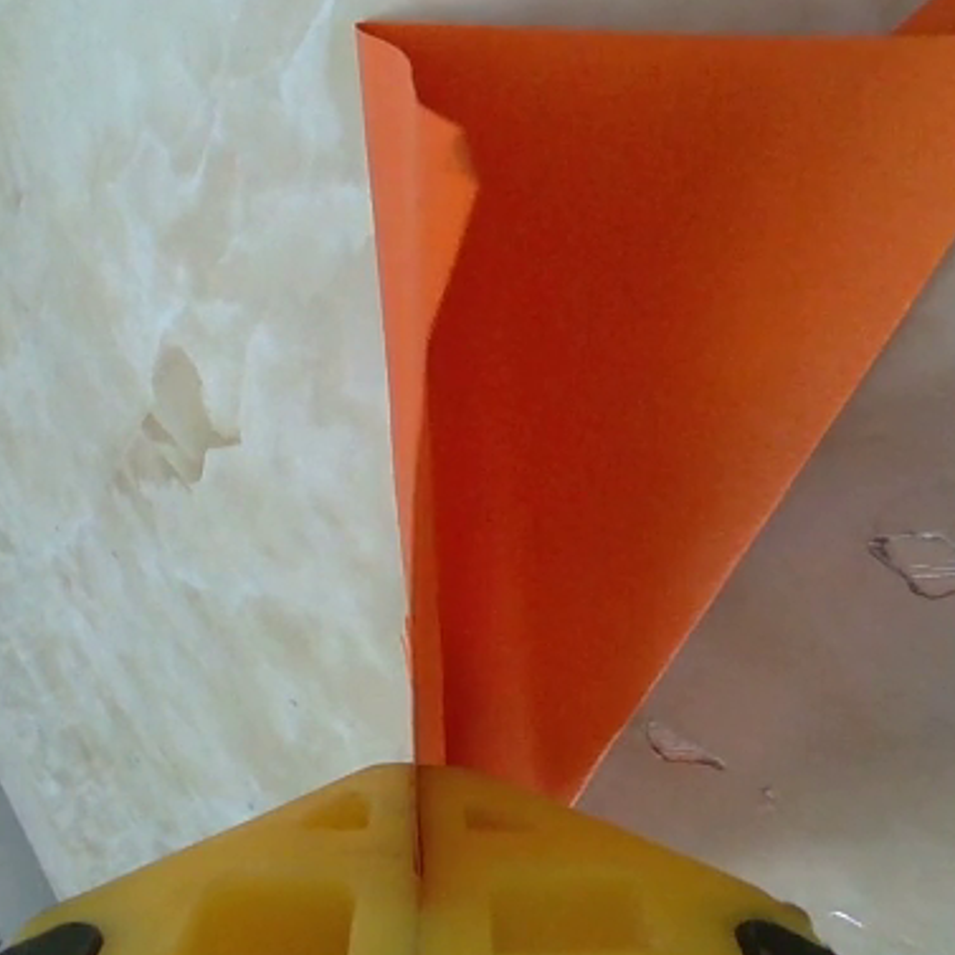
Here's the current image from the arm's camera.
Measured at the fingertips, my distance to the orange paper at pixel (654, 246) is 0.060 m.
